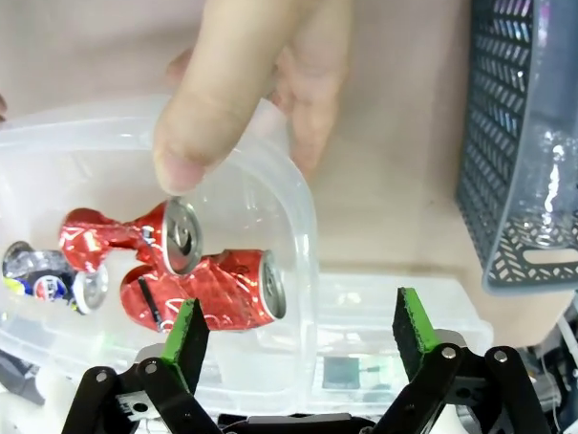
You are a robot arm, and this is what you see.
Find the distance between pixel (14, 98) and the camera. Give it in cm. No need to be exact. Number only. 32
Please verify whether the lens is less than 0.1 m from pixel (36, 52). No
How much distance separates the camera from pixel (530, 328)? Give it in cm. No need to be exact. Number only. 46
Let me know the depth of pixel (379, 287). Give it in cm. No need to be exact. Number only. 41
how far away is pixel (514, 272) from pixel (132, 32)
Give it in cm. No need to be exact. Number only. 43
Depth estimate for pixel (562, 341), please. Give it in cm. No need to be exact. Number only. 178
